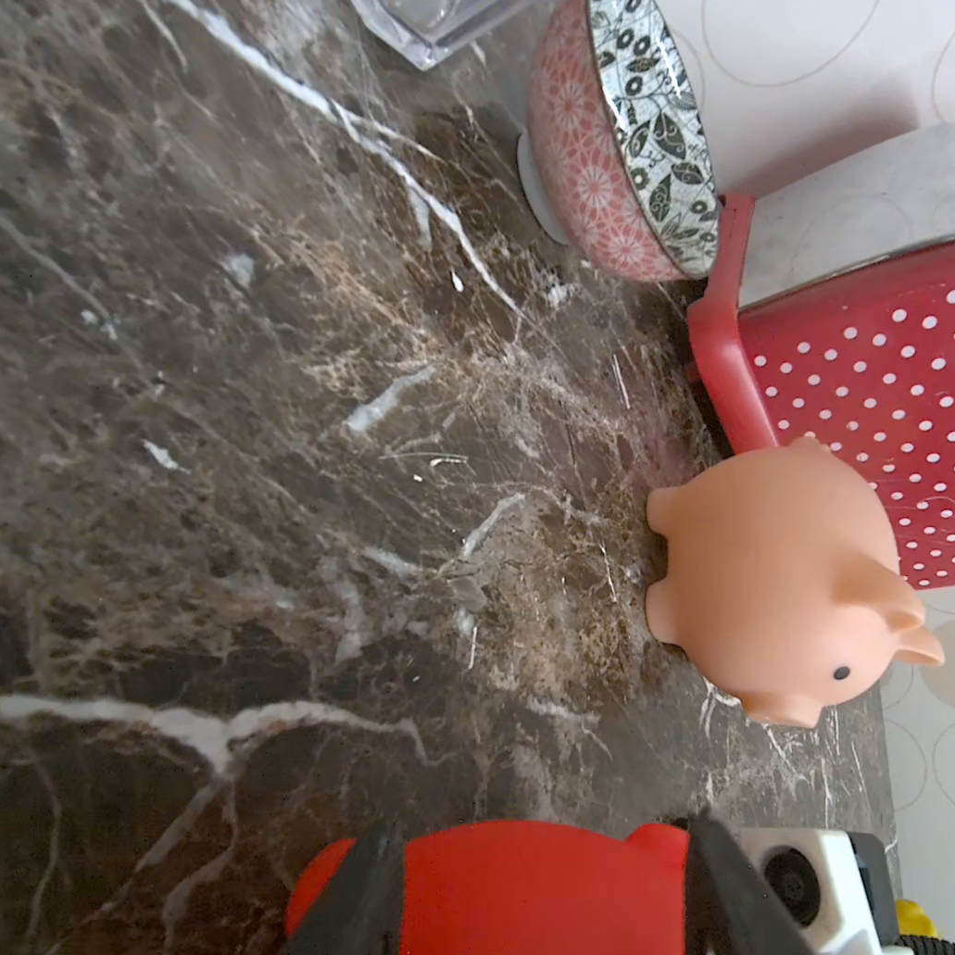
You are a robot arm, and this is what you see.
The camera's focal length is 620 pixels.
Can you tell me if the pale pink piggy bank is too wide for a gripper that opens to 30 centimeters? No.
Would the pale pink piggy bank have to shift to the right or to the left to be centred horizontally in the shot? Left.
